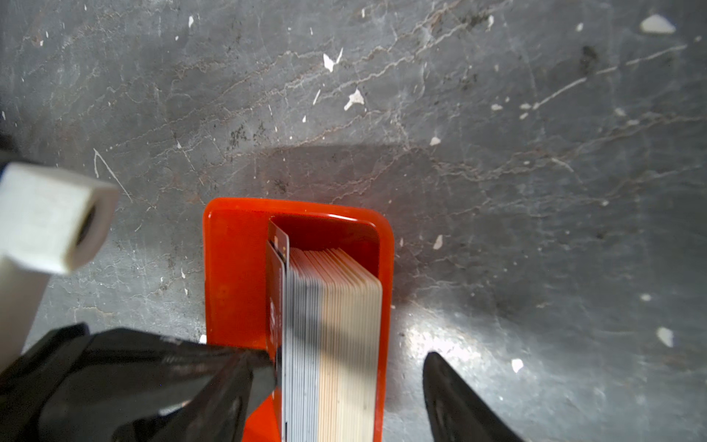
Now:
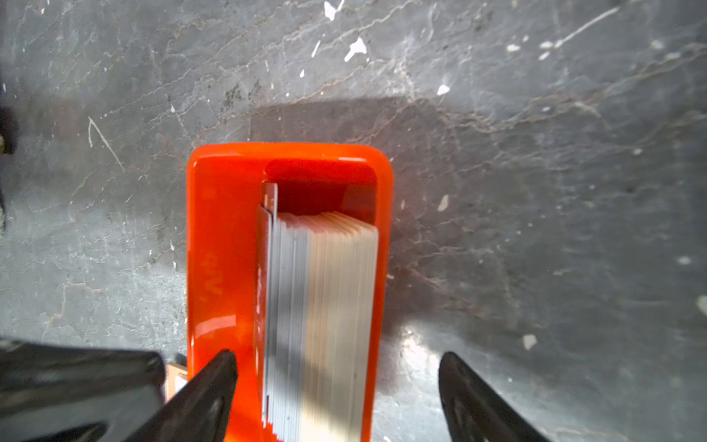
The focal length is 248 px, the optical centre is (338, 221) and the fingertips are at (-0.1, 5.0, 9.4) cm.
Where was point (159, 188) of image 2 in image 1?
[169, 219]
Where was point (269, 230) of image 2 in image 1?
[282, 276]
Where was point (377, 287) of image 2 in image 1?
[383, 331]
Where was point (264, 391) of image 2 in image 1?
[283, 419]
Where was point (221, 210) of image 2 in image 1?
[234, 251]
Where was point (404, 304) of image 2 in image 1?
[405, 331]
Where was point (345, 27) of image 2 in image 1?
[343, 78]
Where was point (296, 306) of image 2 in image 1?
[310, 345]
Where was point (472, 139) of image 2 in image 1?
[463, 186]
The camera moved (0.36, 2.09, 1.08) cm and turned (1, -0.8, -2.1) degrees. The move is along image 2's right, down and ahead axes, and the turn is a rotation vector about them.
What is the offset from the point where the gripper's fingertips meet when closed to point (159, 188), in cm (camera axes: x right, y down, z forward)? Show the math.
In image 1: (169, 219)
Lens distortion: small
With the camera's turn undone = (169, 219) rotated by (-1, 0.8, 2.1) degrees = (174, 217)
Parallax in y = 217 − 188 = 29 px
Pixels from centre = 217 − 221 = -4 px
Depth = (focal length × move down − pixels from centre × move ahead) ÷ parallax = (248 × 2.09 − (-4) × 1.08) ÷ 29 = (518.32 − (-4.32)) ÷ 29 = 522.64 ÷ 29 = 18.0 cm
Right of the camera = (x − centre x) × depth ÷ focal length = (159 − 338) × 18.0 ÷ 248 = -13.0 cm
Down from the camera = (y − centre y) × depth ÷ focal length = (188 − 221) × 18.0 ÷ 248 = -2.4 cm
From the fingertips = (right, down, depth) − fingertips = (-13.0, -2.4, 18.0) − (-0.1, 5.0, 9.4) = (-12.9, -7.4, 8.6) cm
Would closing now pinch that exact spot? no
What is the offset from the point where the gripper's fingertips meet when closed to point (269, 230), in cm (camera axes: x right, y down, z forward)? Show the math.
In image 1: (282, 276)
Lens distortion: small
With the camera's turn undone = (282, 276) rotated by (-1, 0.8, 2.1) degrees = (283, 278)
Parallax in y = 278 − 230 = 48 px
Pixels from centre = 278 − 221 = 57 px
Depth = (focal length × move down − pixels from centre × move ahead) ÷ parallax = (248 × 2.09 − 57 × 1.08) ÷ 48 = (518.32 − 61.56) ÷ 48 = 456.76 ÷ 48 = 9.5 cm
Right of the camera = (x − centre x) × depth ÷ focal length = (269 − 338) × 9.5 ÷ 248 = -2.6 cm
Down from the camera = (y − centre y) × depth ÷ focal length = (230 − 221) × 9.5 ÷ 248 = 0.3 cm
From the fingertips = (right, down, depth) − fingertips = (-2.6, 0.3, 9.5) − (-0.1, 5.0, 9.4) = (-2.5, -4.7, 0.1) cm
Would closing now pinch that exact spot? no
